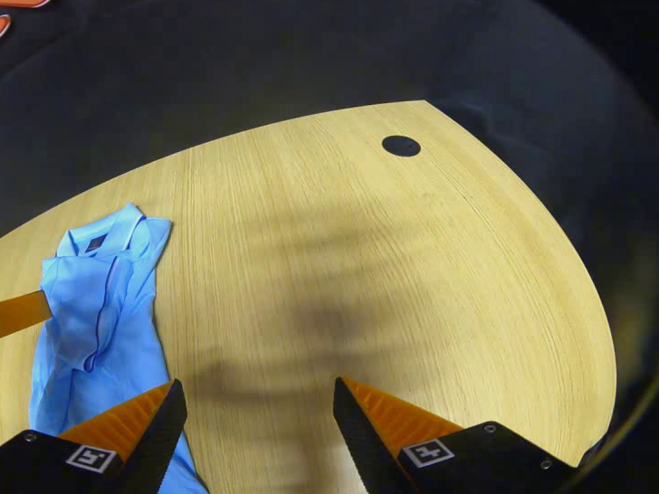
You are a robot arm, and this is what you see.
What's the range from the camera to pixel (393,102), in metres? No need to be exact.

Around 0.45 meters.

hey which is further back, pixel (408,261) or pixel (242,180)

Pixel (242,180) is the more distant one.

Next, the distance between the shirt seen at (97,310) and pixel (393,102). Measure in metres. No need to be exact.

About 0.56 meters apart.

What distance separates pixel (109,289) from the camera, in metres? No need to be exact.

It's roughly 0.24 meters from the lens.

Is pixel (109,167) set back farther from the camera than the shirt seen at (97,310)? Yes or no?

yes

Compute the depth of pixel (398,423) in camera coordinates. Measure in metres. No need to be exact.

It's 0.10 meters away.

